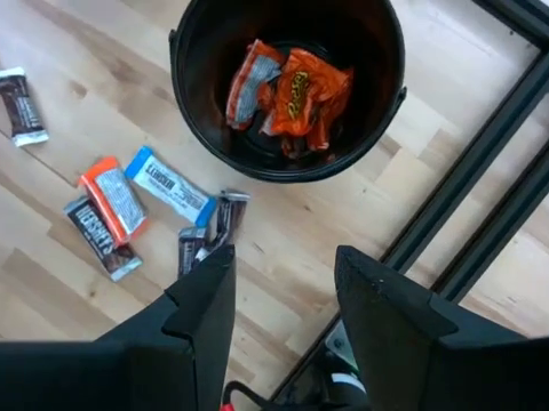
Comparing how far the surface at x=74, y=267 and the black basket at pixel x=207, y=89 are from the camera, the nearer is the black basket at pixel x=207, y=89.
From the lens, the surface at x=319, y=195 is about 355 mm away.
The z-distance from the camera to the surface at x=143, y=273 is 366 mm.
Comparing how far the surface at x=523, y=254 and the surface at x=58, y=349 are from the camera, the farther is the surface at x=523, y=254.
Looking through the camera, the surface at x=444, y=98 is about 345 mm away.
